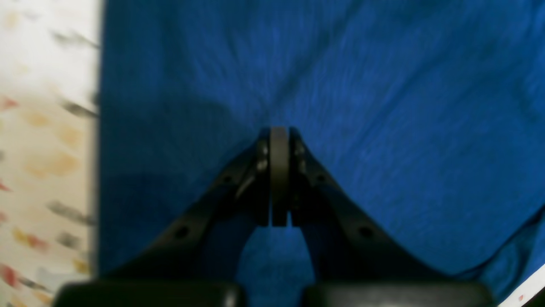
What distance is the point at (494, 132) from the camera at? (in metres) About 0.149m
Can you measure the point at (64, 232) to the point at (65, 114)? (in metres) About 0.062m
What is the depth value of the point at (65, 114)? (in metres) About 0.116m
